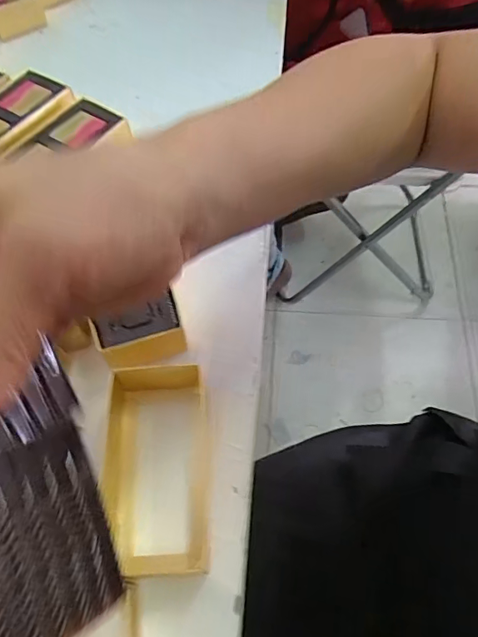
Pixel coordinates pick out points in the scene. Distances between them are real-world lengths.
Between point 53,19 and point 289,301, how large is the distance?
0.772 metres

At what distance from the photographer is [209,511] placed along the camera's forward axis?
27.0cm

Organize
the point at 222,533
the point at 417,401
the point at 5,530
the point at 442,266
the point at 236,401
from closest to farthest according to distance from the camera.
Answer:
the point at 5,530, the point at 222,533, the point at 236,401, the point at 417,401, the point at 442,266

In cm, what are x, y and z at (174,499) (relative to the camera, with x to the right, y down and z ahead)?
(-3.8, 10.7, 27.3)

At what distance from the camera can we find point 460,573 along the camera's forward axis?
323 millimetres

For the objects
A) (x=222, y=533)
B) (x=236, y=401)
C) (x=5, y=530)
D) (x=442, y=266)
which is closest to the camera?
(x=5, y=530)

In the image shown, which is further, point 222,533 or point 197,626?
point 222,533

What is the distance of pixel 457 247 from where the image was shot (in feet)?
4.137

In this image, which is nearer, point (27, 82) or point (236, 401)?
point (236, 401)

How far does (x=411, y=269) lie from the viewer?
3.541ft

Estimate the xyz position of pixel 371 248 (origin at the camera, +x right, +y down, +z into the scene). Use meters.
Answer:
(0.270, -0.140, 0.989)

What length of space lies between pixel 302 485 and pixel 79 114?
37.1 cm

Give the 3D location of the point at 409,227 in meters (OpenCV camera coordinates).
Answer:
(0.334, -0.175, 0.959)

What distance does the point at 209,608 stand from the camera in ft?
0.797

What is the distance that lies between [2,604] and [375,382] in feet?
3.423

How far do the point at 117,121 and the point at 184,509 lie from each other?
322mm

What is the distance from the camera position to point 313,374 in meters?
1.095

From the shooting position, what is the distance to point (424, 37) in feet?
0.946

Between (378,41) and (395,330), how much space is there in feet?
3.119

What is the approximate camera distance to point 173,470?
0.922 ft

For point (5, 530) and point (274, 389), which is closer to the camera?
point (5, 530)

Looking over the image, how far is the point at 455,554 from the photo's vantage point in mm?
328

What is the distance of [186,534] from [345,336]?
3.059ft
